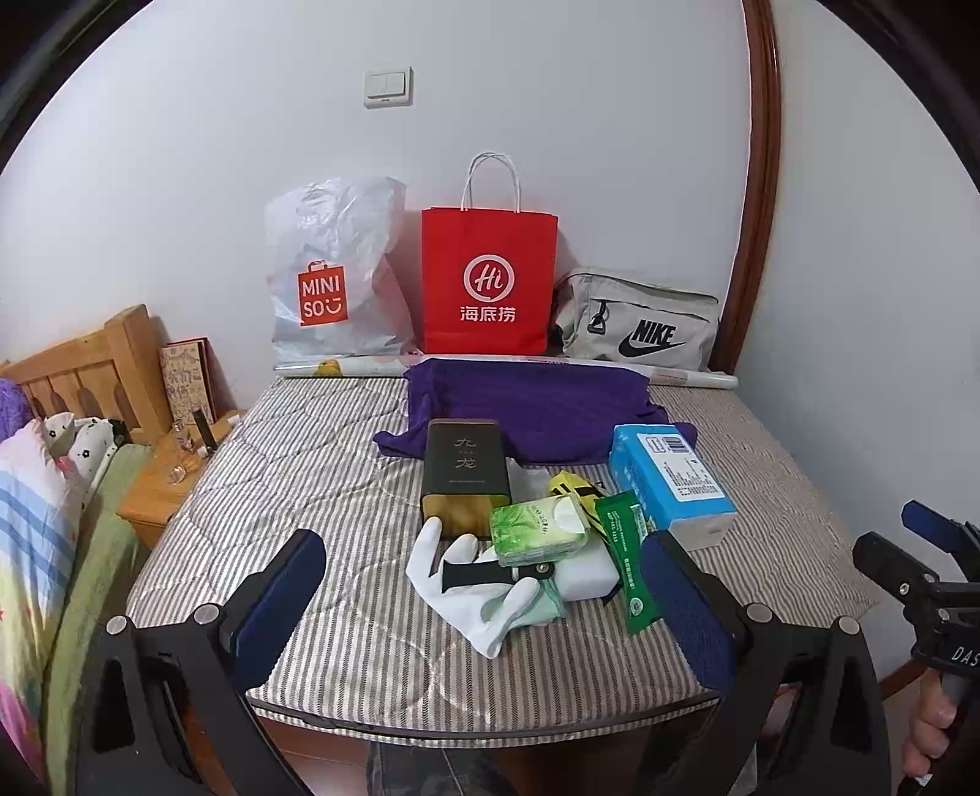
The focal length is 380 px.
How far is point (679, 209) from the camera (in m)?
0.624
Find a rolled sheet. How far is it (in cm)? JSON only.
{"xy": [362, 366], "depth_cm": 59.5}
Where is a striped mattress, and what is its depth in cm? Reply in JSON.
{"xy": [294, 478], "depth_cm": 40.4}
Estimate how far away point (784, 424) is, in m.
0.623
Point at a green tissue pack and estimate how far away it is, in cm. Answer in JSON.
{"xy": [539, 530], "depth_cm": 28.9}
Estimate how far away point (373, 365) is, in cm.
59.7
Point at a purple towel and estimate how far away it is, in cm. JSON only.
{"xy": [533, 405], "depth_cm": 55.7}
